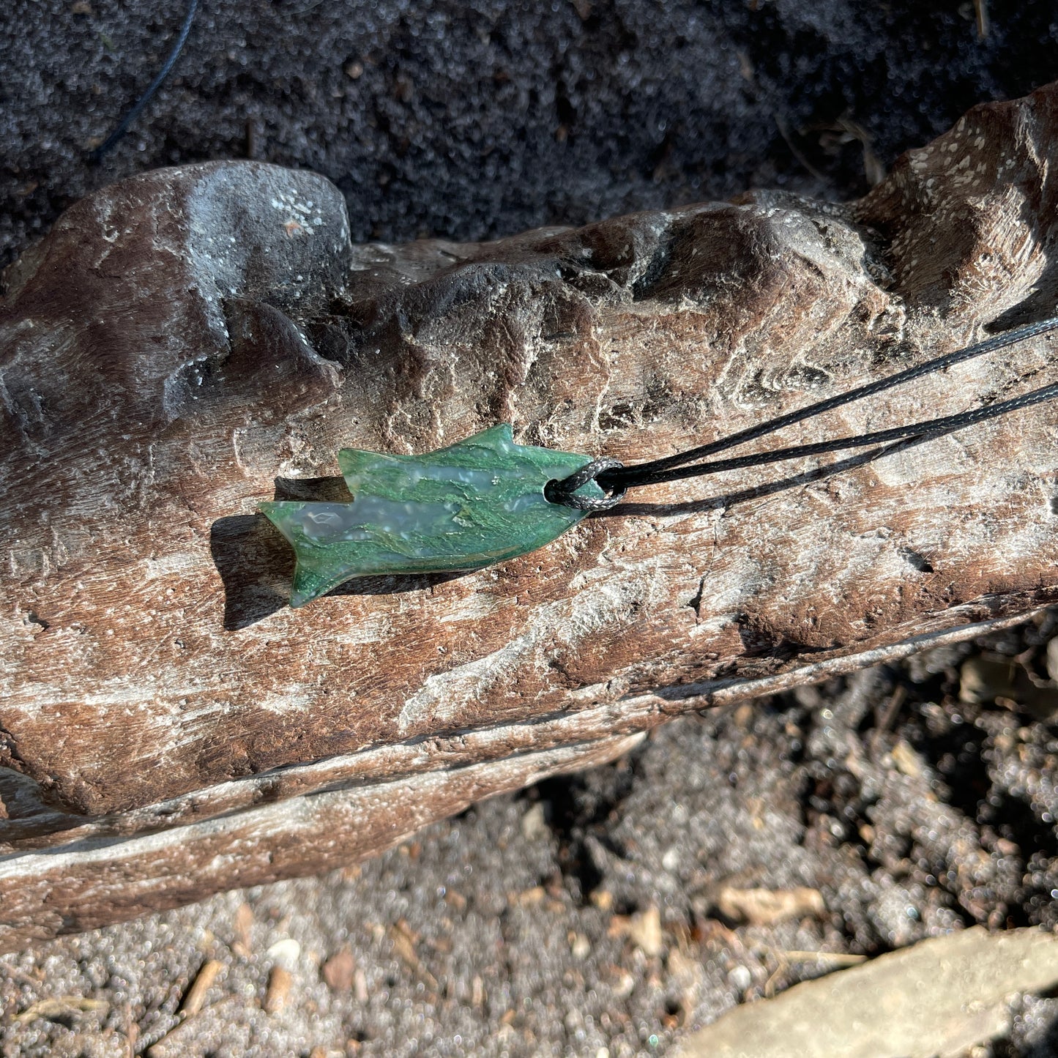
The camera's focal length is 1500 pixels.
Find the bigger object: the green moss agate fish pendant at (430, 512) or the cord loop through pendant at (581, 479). The green moss agate fish pendant is bigger in reality.
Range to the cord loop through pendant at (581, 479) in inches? About 7.2 inches.
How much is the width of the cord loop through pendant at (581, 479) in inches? roughly 0.2 inches
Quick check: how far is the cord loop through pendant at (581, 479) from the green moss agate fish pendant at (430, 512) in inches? roughly 0.7 inches
